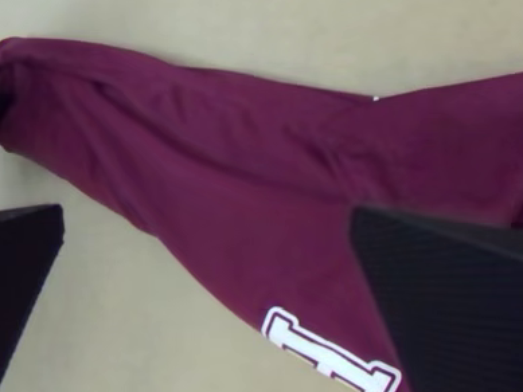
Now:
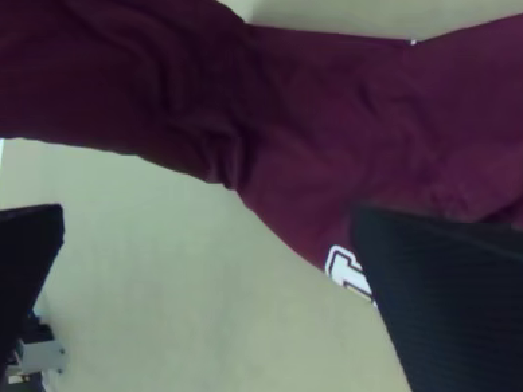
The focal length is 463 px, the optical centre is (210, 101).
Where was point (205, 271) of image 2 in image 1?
[123, 325]
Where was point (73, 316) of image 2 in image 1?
out of view
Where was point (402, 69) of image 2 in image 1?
[362, 124]
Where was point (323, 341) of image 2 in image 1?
out of view
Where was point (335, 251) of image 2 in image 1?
[274, 313]
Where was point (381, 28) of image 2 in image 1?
[341, 81]
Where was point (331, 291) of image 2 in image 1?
[267, 353]
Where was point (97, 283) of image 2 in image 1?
out of view
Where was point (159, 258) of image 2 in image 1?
[71, 306]
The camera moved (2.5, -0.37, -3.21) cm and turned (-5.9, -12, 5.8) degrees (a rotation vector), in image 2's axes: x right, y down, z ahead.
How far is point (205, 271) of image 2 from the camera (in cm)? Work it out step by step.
In image 1: (123, 325)
Lens distortion: too large to triangulate
Estimated depth ≈ 39.3 cm
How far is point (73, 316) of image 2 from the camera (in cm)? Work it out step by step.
In image 1: out of view, so can't triangulate
Estimated depth ≈ 54.5 cm
